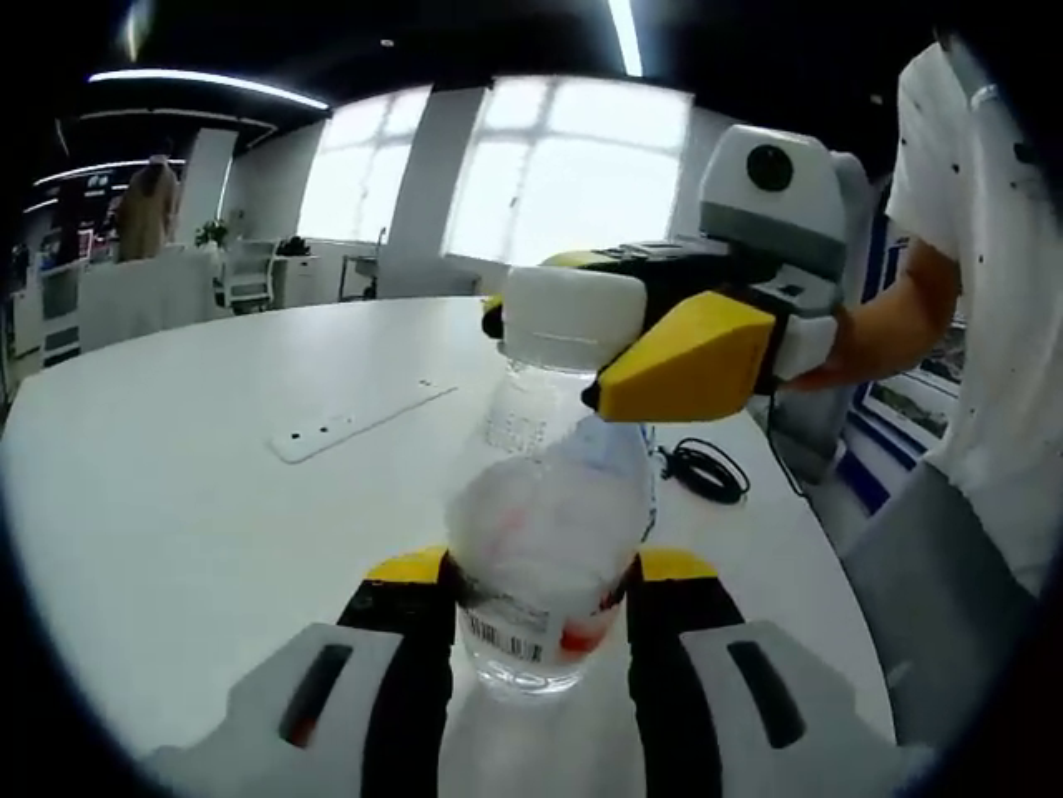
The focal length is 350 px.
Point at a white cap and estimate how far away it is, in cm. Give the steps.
Position in the image: (562, 300)
Edges: (502, 311), (639, 328)
Span in pixels = √((639 − 502)² + (328 − 311)²) = 138 px
Physical span ≈ 3.0 cm
Depth = focal length × physical span / span in pixels = 350 × 3.0 / 138 = 7.6 cm
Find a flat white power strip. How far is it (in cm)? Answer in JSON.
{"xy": [357, 418], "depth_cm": 35.6}
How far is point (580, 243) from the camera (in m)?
2.40
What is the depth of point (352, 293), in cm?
277.1
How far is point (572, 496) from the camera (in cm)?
7.5
